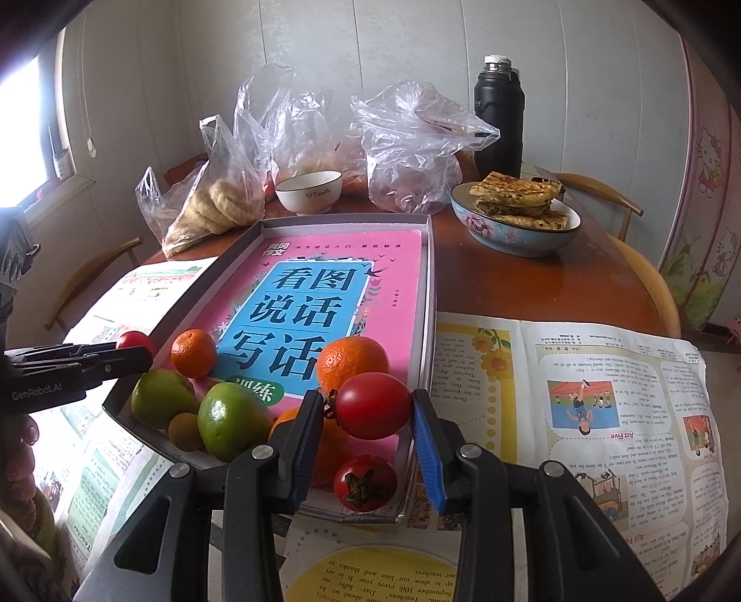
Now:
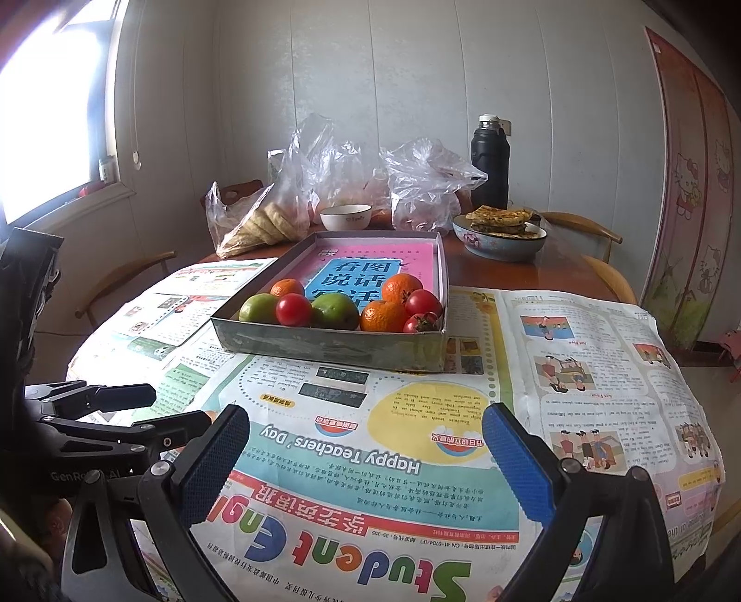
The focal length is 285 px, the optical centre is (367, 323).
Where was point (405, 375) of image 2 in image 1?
[346, 529]
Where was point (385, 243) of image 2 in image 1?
[353, 232]
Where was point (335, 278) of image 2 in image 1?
[270, 305]
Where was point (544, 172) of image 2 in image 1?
[557, 128]
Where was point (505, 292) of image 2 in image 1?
[526, 326]
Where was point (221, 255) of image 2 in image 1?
[166, 253]
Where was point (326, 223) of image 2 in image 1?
[283, 201]
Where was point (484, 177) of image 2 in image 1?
[495, 134]
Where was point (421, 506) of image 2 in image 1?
out of view
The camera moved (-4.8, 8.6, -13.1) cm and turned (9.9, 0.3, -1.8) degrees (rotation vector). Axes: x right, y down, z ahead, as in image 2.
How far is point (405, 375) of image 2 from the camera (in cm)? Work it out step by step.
In image 1: (346, 529)
Lens distortion: too large to triangulate
Depth by eye ≈ 23.3 cm
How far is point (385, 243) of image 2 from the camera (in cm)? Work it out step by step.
In image 1: (353, 232)
Lens distortion: small
Corrected for the turn = (353, 232) rotated by (-9.9, -0.3, 1.8) degrees = (354, 283)
Disparity in y = 283 - 243 = 40 px
Pixels from centre = 283 - 323 = -40 px
Depth = (focal length · move down - pixels from centre · move ahead) / disparity = (285 · 8.6 - (-40) · (-13.1)) / 40 = (2451 - 524) / 40 = 1927 / 40 = 48.2 cm
